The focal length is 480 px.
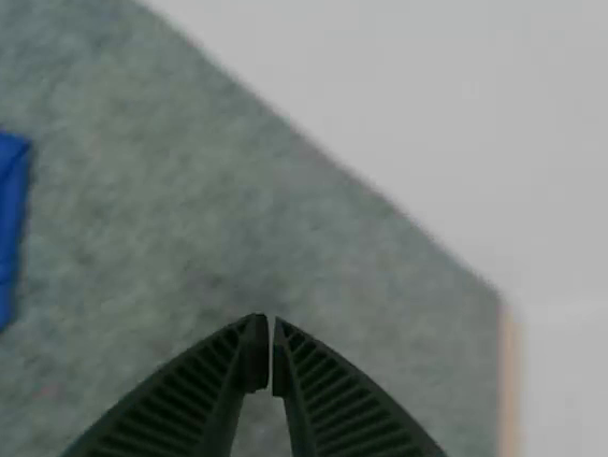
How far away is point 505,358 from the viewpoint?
0.483 metres

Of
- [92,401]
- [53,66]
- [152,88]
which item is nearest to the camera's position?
[92,401]

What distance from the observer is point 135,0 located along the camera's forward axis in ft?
1.022

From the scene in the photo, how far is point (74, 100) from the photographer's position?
10.47 inches

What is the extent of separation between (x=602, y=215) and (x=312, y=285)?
242 mm

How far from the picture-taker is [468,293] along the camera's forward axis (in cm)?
47.6

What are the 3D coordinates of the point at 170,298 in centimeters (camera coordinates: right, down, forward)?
(-7.5, 3.9, 27.1)

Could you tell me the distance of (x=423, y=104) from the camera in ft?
1.134

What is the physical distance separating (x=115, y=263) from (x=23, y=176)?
0.061m

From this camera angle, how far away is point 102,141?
0.270m

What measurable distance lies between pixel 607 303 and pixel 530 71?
0.266 metres

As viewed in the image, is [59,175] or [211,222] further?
[211,222]

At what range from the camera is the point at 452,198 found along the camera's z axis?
1.370 ft

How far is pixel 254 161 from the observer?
339mm

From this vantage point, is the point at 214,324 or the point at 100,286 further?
the point at 214,324

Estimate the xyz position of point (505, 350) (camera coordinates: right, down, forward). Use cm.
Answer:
(20.2, 12.2, 48.8)

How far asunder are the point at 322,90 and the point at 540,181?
18.3 centimetres

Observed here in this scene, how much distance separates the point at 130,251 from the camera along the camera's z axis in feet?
0.865

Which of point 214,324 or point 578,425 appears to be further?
point 578,425

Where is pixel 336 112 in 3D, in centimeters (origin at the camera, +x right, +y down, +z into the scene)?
(2.5, -8.8, 36.8)

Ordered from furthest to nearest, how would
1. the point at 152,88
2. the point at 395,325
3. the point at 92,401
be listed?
the point at 395,325, the point at 152,88, the point at 92,401

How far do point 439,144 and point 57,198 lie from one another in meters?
0.266

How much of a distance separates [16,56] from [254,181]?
152 mm
